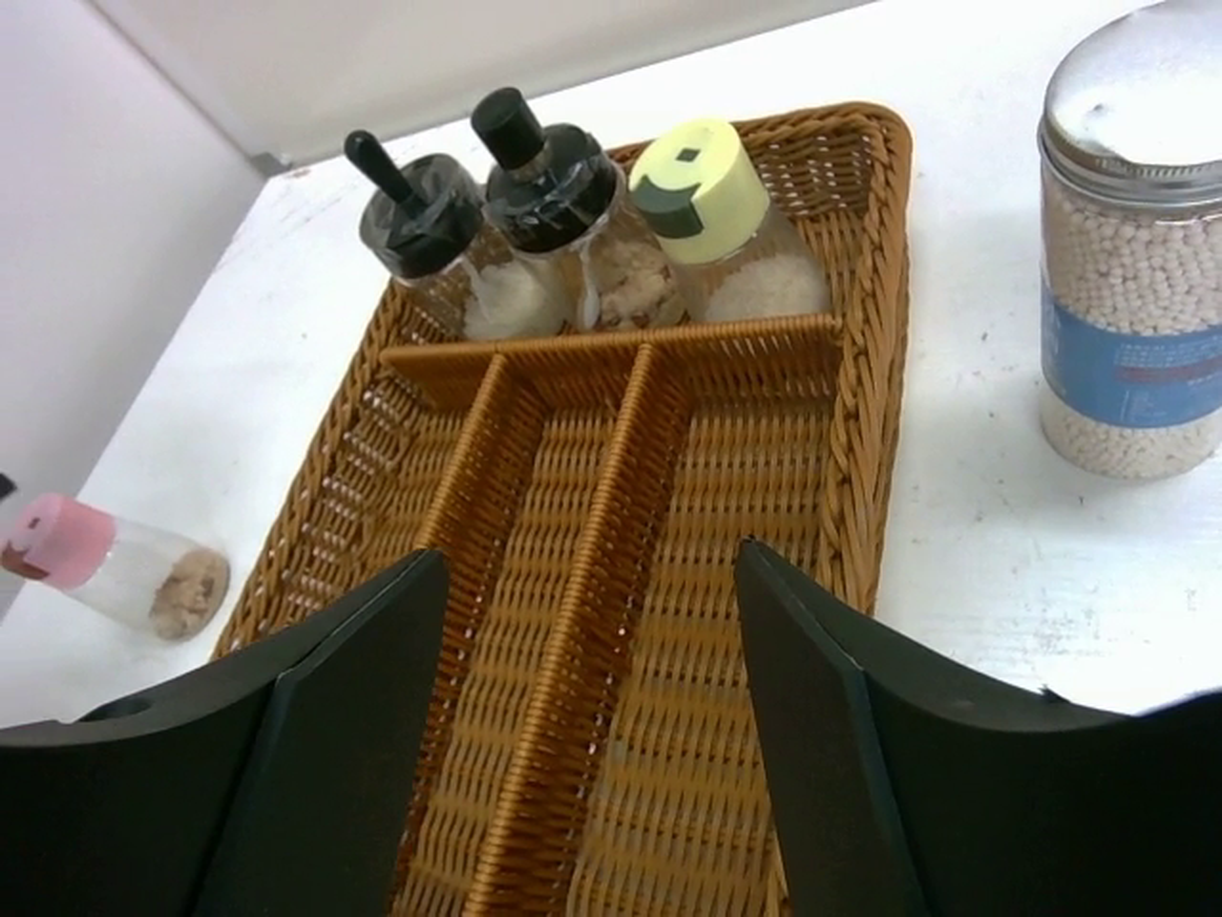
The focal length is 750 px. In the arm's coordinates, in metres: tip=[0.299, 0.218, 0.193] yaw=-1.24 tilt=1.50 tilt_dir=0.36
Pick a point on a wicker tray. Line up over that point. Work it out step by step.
Wicker tray: pixel (697, 453)
Spot straight below the gripper: (815, 757)
Gap right in the image ~ -0.030 m
Gap up in the image ~ 0.139 m
Image right, in the arm's axes = (cos(yaw), sin(yaw)) = (cos(-1.24), sin(-1.24)) = (0.325, -0.946)
Image up, in the arm's axes = (-sin(yaw), cos(yaw)) = (0.946, 0.325)
Move = gap right * image right + gap up * image up = -0.030 * (0.325, -0.946) + 0.139 * (0.946, 0.325) = (0.122, 0.074) m
Goal = tip + move = (0.299, 0.218) + (0.122, 0.074) = (0.421, 0.292) m
Distance to move = sqrt(0.122**2 + 0.074**2) = 0.143 m
Lined up already (within 0.02 m)? 0.143 >= 0.02, so no
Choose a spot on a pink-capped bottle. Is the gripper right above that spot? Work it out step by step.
Pink-capped bottle: pixel (155, 581)
Spot straight below the gripper: (815, 757)
Gap right in the image ~ -0.362 m
Gap up in the image ~ 0.134 m
Image right, in the arm's axes = (cos(yaw), sin(yaw)) = (cos(-1.24), sin(-1.24)) = (0.325, -0.946)
Image up, in the arm's axes = (-sin(yaw), cos(yaw)) = (0.946, 0.325)
Move = gap right * image right + gap up * image up = -0.362 * (0.325, -0.946) + 0.134 * (0.946, 0.325) = (0.009, 0.386) m
Goal = tip + move = (0.299, 0.218) + (0.009, 0.386) = (0.308, 0.604) m
Distance to move = sqrt(0.009**2 + 0.386**2) = 0.386 m
Lined up (within 0.02 m)? 0.386 >= 0.02, so no
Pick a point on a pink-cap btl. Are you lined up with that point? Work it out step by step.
Pink-cap btl: pixel (62, 539)
Spot straight below the gripper: (815, 757)
Gap right in the image ~ -0.361 m
Gap up in the image ~ 0.134 m
Image right, in the arm's axes = (cos(yaw), sin(yaw)) = (cos(-1.24), sin(-1.24)) = (0.325, -0.946)
Image up, in the arm's axes = (-sin(yaw), cos(yaw)) = (0.946, 0.325)
Move = gap right * image right + gap up * image up = -0.361 * (0.325, -0.946) + 0.134 * (0.946, 0.325) = (0.009, 0.385) m
Goal = tip + move = (0.299, 0.218) + (0.009, 0.385) = (0.308, 0.603) m
Distance to move = sqrt(0.009**2 + 0.385**2) = 0.385 m
Lined up (within 0.02 m)? 0.385 >= 0.02, so no
